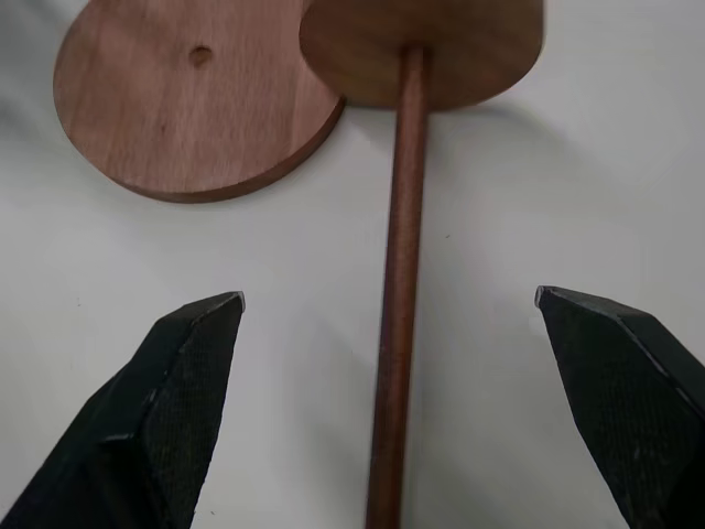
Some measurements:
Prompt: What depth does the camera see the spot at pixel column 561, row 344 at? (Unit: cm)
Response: 9.1 cm

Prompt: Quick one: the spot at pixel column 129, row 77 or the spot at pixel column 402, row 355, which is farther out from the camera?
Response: the spot at pixel column 129, row 77

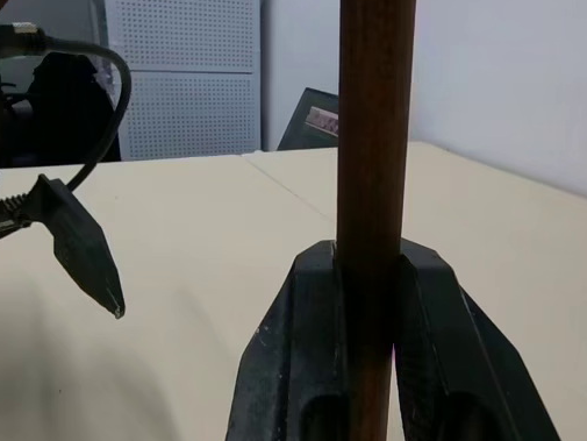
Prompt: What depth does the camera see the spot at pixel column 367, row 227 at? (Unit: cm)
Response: 8.0 cm

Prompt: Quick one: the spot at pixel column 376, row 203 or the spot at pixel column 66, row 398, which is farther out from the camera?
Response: the spot at pixel column 66, row 398

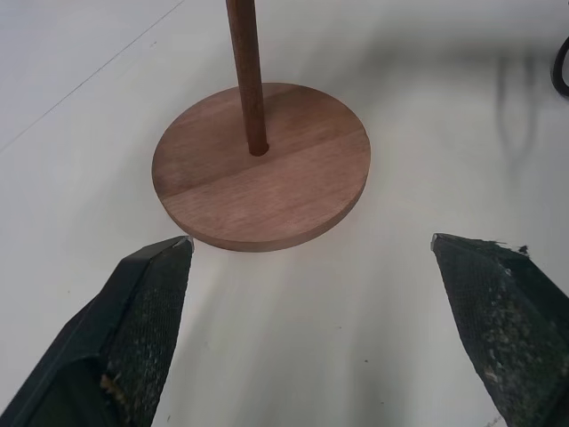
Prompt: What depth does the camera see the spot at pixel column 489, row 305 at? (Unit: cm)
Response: 7.6 cm

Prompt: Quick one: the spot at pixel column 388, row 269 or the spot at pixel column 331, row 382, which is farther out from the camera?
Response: the spot at pixel column 388, row 269

